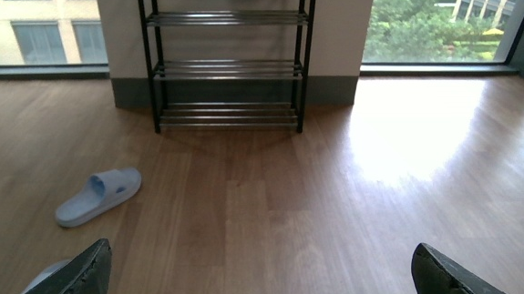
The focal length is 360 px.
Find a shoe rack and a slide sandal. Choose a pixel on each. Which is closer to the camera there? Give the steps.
Shoe rack: at (164, 71), depth ≈ 126.6 cm
Slide sandal: at (106, 189), depth ≈ 88.5 cm
Comparison: 88.5 < 126.6
Closer: slide sandal
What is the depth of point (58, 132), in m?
1.24
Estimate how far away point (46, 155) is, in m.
1.11
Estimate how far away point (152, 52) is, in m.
1.25
